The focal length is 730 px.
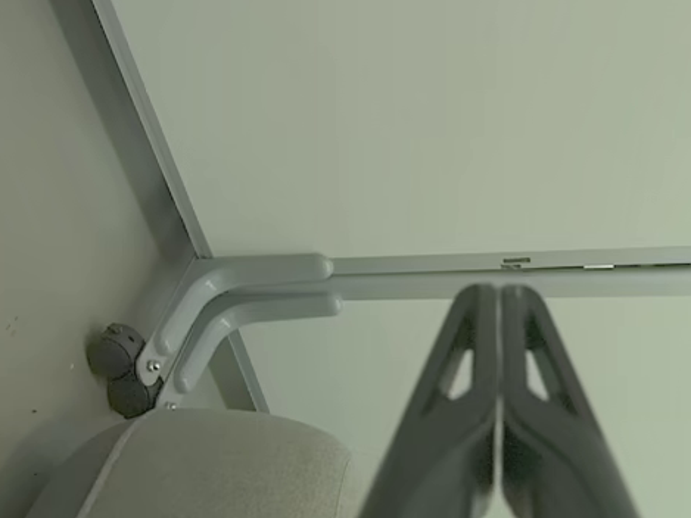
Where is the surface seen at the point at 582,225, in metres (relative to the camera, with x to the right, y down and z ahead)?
(0.292, -0.042, 0.864)

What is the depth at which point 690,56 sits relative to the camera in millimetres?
708

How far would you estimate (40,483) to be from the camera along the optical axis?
797mm

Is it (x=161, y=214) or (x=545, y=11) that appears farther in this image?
(x=161, y=214)

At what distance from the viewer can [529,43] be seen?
73.9 cm

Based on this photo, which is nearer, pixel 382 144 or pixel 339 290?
pixel 382 144

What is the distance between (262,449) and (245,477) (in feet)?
0.126

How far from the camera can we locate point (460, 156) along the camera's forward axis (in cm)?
83.8

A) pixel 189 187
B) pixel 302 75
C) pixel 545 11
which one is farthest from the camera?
pixel 189 187

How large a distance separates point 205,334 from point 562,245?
1.571 feet

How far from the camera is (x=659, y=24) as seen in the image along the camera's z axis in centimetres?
69.5

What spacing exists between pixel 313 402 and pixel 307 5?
61.7cm

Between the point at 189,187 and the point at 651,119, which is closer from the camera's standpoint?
the point at 651,119

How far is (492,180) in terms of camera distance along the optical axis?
850 millimetres

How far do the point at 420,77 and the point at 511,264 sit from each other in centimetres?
27.3

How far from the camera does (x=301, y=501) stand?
0.671m

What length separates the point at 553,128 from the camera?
792 millimetres

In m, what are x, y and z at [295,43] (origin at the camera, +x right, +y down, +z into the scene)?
(-0.050, -0.231, 0.797)

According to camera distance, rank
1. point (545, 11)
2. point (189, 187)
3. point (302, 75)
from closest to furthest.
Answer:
point (545, 11) → point (302, 75) → point (189, 187)

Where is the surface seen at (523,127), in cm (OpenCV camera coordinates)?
(20.1, -15.0, 79.9)

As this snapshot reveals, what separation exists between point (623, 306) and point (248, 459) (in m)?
0.525

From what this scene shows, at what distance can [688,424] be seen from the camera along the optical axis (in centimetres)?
103.8

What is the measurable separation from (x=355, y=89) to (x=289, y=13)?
0.336ft
